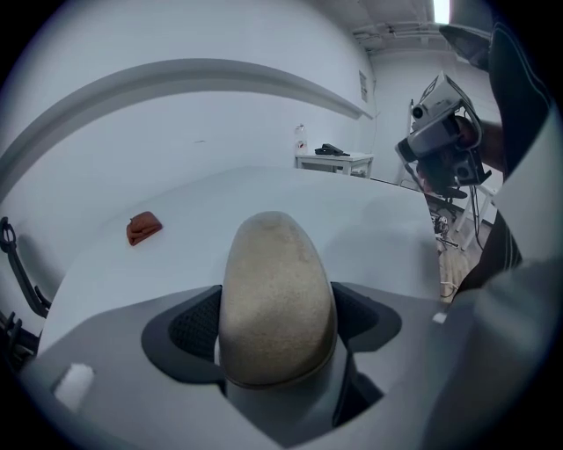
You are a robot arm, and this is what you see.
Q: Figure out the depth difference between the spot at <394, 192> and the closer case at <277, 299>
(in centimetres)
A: About 22.4cm
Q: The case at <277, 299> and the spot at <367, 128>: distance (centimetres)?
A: About 329.9cm
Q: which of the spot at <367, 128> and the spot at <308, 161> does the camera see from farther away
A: The spot at <367, 128>
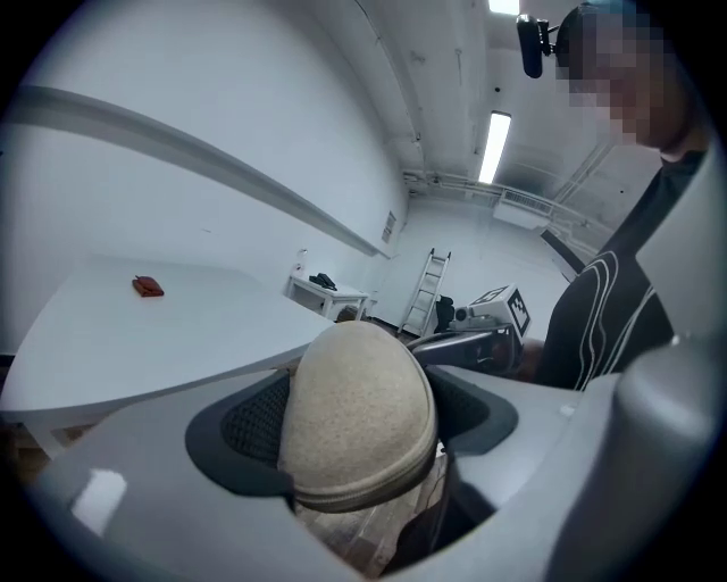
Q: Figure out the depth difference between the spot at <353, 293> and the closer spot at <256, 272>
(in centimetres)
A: About 49.0cm
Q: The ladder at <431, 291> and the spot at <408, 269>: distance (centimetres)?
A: About 67.2cm
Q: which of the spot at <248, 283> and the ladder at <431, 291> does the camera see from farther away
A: The ladder at <431, 291>
